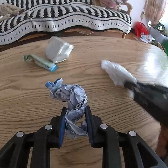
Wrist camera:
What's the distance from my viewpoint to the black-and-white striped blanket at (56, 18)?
That's 61.1 cm.
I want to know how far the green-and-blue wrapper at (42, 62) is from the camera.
Estimated at 21.4 cm.
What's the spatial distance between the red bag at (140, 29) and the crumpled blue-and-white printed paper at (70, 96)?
About 232.3 cm.
